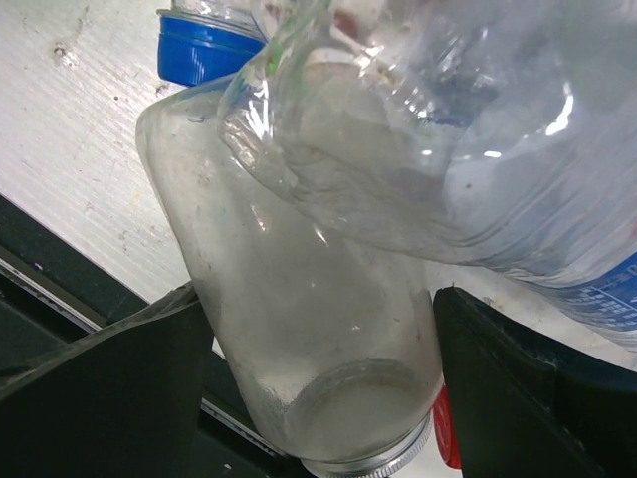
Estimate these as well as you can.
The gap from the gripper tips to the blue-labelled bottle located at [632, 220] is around 93 mm.
